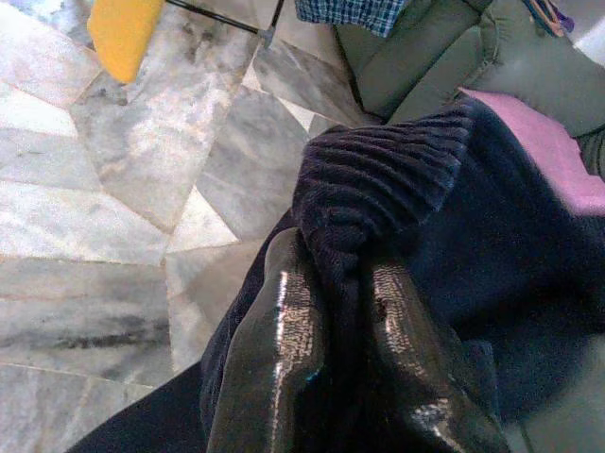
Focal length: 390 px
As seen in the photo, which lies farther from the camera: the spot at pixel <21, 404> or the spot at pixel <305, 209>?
the spot at pixel <21, 404>
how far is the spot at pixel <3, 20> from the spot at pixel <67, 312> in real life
approx. 675 millimeters
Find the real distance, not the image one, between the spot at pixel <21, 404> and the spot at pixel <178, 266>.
approx. 330 millimeters
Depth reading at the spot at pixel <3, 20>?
approx. 835 millimeters
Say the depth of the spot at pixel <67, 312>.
approx. 658 millimeters
